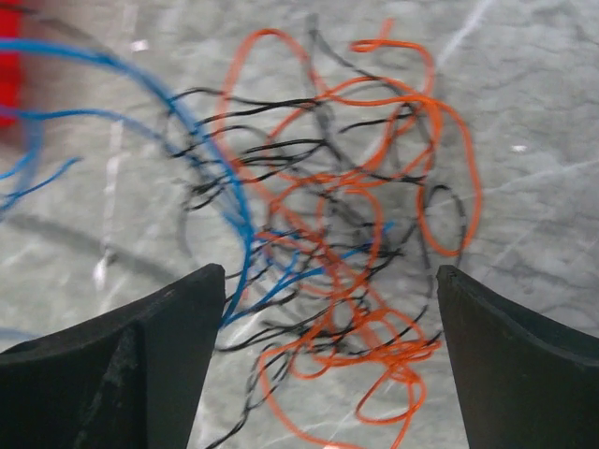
Prompt: What depth would a depth sensor at the camera report for point <531, 280>?
Response: 16.4 centimetres

Prompt: Calculate the distance from point <381, 148> to point <237, 96>.
Response: 8.0 centimetres

Prompt: For this image, determine the depth of point <103, 180>.
Response: 25.9 centimetres

Prompt: Which is closer to the camera if you compare point <309, 322> and point <328, 35>?
Response: point <328, 35>

Prompt: Point <468, 301> and point <237, 96>: which one is nearer to the camera?
Response: point <468, 301>

Prompt: Give me the range from the camera to point <381, 148>.
Response: 18.3 centimetres

Prompt: how far is it point <531, 280> to point <468, 301>
Response: 7.8 centimetres

